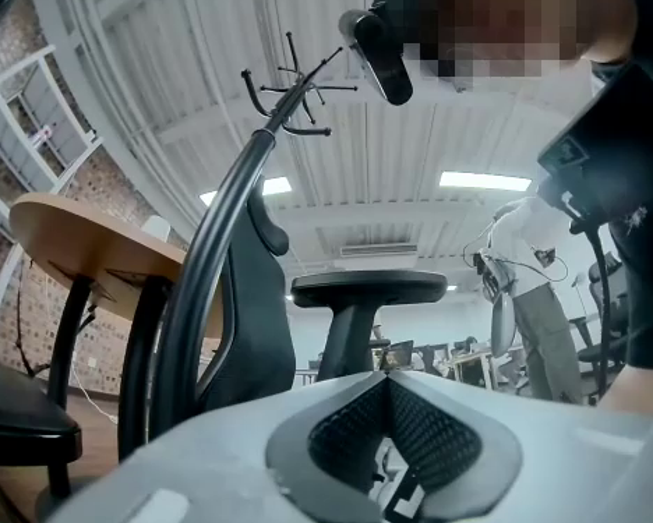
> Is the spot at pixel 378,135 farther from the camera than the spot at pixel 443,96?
yes
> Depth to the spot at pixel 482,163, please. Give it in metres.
2.10
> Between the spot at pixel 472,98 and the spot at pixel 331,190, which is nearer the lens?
spot at pixel 472,98
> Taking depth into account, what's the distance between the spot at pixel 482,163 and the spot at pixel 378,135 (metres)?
1.43
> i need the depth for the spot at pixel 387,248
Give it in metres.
3.65
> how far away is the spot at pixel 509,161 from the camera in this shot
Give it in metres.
1.95
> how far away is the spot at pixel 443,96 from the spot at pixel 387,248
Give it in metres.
2.56
